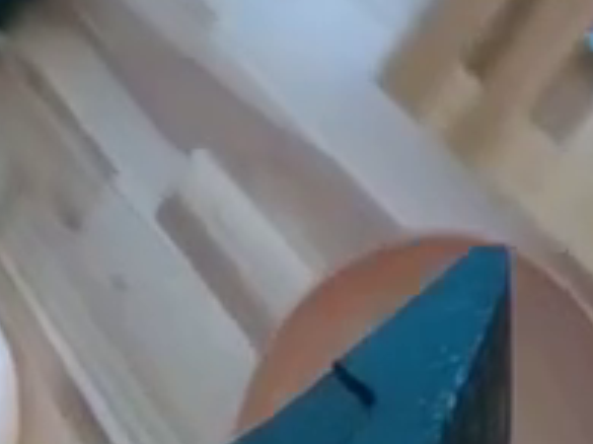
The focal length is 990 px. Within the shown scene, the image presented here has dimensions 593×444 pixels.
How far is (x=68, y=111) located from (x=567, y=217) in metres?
0.452

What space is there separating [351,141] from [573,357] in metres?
0.156

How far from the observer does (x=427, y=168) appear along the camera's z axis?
0.435m

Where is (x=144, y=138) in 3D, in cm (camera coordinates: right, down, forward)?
(-7.8, -4.6, 56.1)

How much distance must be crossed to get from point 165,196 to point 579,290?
0.793ft

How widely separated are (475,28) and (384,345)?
16.1cm

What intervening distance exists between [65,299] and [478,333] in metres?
0.507

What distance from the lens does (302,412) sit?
7.0 centimetres

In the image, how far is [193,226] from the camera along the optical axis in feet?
1.708

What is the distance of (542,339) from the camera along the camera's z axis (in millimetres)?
375

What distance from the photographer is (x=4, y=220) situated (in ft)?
2.042

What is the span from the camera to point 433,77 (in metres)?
0.232

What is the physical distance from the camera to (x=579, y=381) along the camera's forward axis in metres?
0.362

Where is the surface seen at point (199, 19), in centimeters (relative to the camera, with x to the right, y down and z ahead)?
(-5.1, -11.1, 55.5)

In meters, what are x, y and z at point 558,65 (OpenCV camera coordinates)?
(0.057, -0.034, 0.209)

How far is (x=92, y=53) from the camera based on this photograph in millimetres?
609

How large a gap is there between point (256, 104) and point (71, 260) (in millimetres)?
139

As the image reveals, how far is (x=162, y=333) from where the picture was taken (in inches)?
20.36
